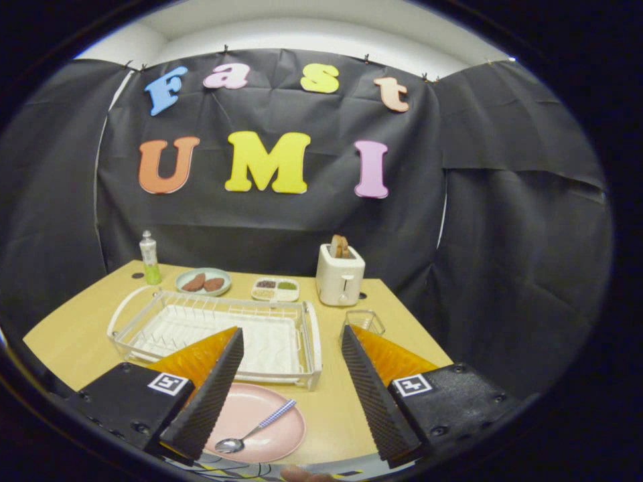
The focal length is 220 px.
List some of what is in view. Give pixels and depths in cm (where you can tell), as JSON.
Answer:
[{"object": "pink plate", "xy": [281, 442]}, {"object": "dish rack", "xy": [313, 349], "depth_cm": 31.4}, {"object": "basket", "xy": [364, 322]}]

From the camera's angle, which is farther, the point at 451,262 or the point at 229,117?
the point at 451,262

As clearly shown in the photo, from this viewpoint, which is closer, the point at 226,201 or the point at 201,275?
the point at 201,275

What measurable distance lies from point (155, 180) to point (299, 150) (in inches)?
26.33

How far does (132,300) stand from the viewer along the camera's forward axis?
0.45 metres

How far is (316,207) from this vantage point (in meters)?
0.91

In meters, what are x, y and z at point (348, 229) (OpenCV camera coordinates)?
(0.121, -0.059, 0.953)

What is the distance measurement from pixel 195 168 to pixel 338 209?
660 millimetres

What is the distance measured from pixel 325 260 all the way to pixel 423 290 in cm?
74.6

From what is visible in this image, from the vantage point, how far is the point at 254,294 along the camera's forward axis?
0.63 meters

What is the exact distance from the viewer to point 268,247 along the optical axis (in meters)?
0.90

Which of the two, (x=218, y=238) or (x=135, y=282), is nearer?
(x=135, y=282)

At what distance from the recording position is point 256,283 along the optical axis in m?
0.72

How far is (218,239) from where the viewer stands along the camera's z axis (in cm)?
84.9

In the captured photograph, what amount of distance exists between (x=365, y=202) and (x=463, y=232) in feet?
1.66

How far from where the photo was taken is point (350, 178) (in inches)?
35.58

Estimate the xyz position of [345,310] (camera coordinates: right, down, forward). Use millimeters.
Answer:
(76, 243, 625)

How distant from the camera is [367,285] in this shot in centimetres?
83.6
